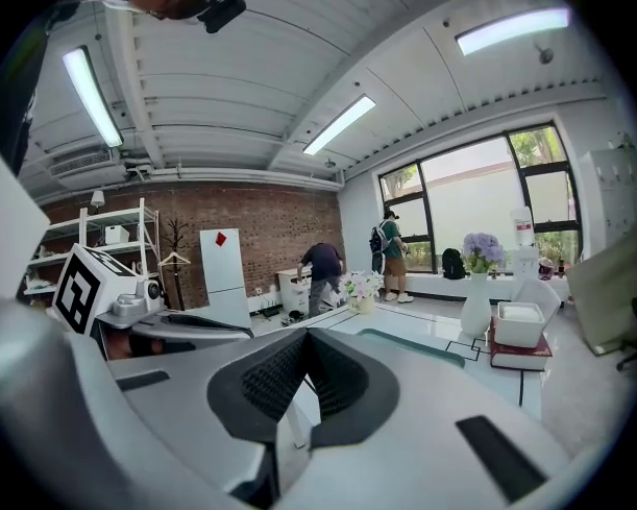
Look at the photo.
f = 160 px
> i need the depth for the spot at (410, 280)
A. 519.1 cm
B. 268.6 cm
B.
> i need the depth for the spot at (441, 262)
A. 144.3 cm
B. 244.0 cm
B.
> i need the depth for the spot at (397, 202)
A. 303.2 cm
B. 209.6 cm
A.
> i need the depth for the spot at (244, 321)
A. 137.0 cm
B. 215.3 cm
B.
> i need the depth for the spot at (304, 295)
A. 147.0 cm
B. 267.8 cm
B.
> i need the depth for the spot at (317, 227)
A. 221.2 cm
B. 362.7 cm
B.
